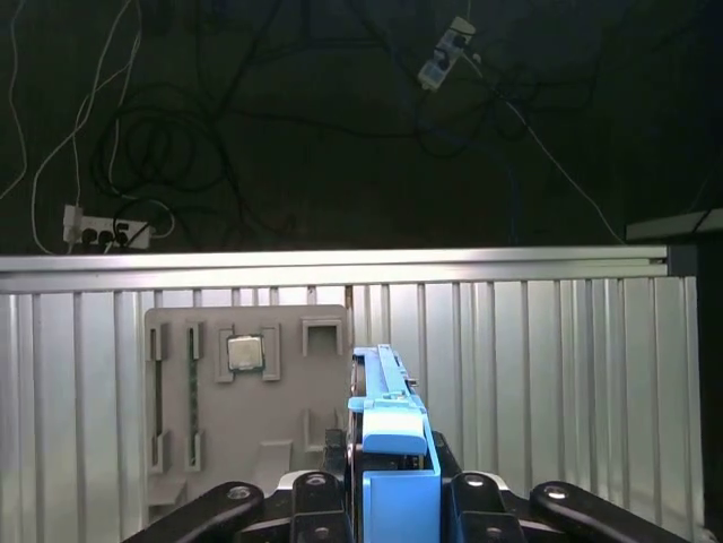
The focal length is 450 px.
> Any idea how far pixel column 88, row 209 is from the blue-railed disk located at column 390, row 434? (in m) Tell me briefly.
1.381 m or so.
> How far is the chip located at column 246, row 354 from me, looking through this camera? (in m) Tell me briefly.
About 0.453 m.
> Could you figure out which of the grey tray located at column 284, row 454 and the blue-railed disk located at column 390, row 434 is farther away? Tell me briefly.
Probably the grey tray.
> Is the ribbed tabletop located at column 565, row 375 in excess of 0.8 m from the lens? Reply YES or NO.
NO.
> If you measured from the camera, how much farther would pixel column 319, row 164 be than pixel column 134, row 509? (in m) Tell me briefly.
Pixel column 319, row 164 sits 0.864 m further back.
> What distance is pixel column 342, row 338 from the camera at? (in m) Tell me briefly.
I'd say 0.474 m.
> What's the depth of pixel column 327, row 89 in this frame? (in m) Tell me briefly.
Approximately 1.324 m.
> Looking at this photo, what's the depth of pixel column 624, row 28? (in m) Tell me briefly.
About 1.424 m from the camera.
